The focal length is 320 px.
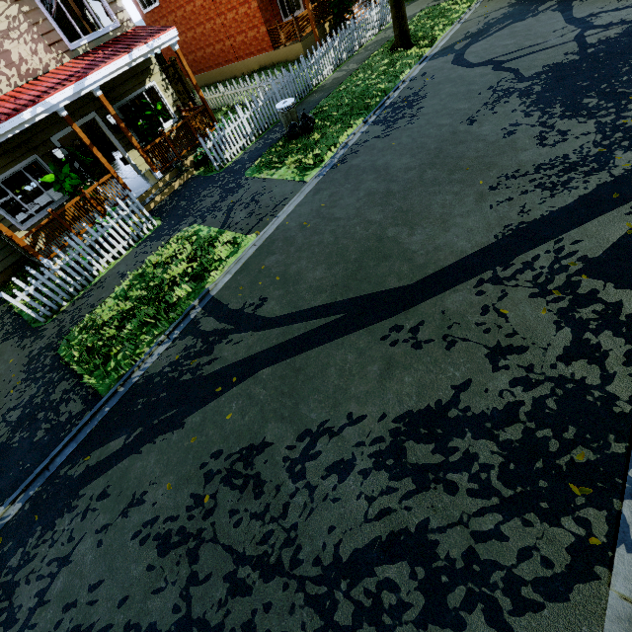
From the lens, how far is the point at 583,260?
4309mm

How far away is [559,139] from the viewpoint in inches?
239

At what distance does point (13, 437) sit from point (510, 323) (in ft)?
28.2

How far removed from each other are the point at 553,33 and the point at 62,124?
15.1 meters

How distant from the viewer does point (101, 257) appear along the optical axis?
31.3ft

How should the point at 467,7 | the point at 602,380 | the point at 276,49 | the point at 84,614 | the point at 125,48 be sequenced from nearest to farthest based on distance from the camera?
the point at 602,380, the point at 84,614, the point at 125,48, the point at 467,7, the point at 276,49

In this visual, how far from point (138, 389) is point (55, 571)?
8.35 feet

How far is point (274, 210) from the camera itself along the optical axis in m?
8.10

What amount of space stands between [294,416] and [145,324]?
172 inches

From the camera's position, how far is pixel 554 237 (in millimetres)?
4695

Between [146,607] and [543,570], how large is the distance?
157 inches

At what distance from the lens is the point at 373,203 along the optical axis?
268 inches

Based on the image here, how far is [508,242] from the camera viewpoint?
16.2 feet

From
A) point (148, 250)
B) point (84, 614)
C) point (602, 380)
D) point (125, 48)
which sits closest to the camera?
point (602, 380)

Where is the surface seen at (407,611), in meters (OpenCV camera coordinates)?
(0.80, 2.58, 2.76)

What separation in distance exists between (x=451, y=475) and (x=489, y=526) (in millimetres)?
500

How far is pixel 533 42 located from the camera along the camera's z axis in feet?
30.0

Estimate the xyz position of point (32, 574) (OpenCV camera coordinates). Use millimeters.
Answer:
(-3724, 3387, 4145)

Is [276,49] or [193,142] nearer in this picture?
[193,142]

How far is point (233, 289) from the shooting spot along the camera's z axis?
659 cm

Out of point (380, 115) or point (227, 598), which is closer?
point (227, 598)

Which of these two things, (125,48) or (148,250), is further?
(125,48)

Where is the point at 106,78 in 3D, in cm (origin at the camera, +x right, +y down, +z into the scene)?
(-609, -689, 916)
